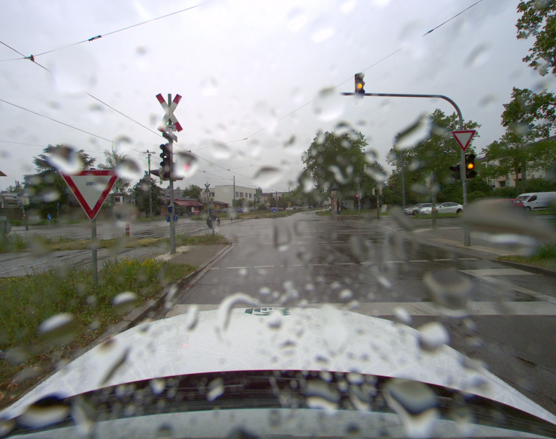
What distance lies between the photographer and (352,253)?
8.70 metres

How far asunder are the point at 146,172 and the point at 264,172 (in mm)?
26370

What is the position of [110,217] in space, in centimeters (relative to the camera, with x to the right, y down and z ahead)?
(-3134, -41, 4938)

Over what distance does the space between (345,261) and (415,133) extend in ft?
19.8

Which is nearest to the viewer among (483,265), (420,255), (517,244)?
(483,265)

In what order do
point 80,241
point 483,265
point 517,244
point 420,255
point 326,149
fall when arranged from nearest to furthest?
point 483,265 < point 420,255 < point 517,244 < point 80,241 < point 326,149

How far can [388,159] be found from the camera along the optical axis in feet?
137

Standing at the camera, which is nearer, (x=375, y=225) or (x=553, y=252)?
(x=553, y=252)

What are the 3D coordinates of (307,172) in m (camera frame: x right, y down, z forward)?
(5.65, -9.19, 53.90)

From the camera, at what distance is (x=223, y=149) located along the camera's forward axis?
930 cm

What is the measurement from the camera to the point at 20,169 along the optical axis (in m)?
3.47

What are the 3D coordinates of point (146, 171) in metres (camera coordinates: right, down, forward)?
(-24.58, -8.85, 48.89)

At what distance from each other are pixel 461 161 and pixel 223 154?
40968mm

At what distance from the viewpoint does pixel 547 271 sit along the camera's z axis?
20.2 feet

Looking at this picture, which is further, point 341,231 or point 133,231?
point 341,231

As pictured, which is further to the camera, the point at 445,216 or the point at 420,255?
the point at 445,216

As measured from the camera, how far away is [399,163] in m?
40.8

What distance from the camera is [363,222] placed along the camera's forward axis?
2140cm

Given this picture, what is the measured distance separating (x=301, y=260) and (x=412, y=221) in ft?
53.6

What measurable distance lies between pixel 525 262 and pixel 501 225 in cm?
929

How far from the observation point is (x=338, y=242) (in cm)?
1107

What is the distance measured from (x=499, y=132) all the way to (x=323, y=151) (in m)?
44.2

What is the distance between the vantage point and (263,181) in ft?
118
